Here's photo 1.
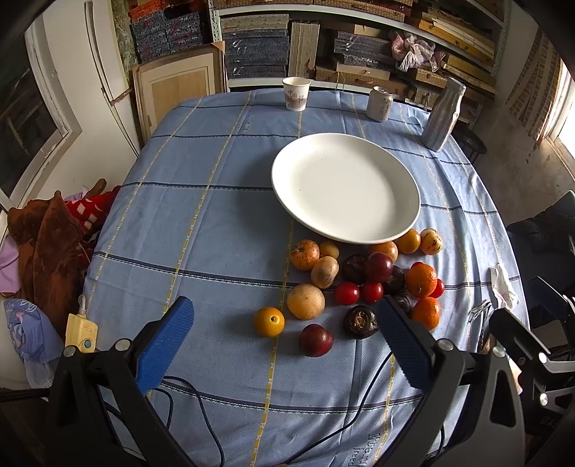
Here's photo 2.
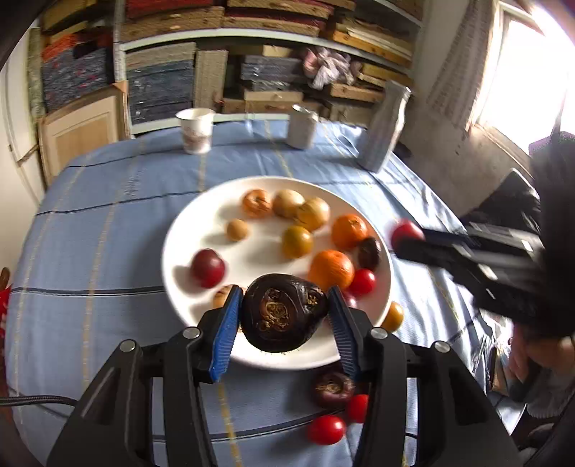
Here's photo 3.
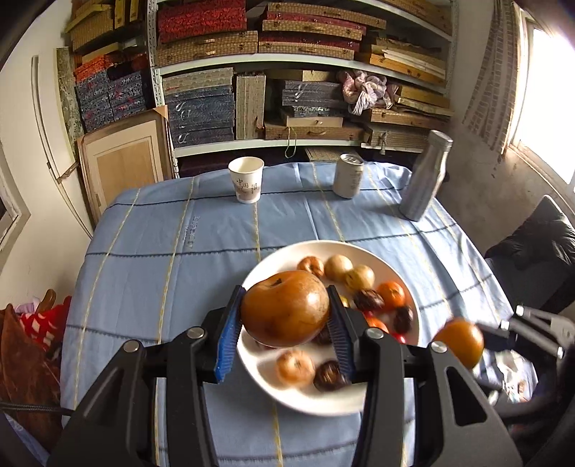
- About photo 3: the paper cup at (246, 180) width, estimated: 0.060m
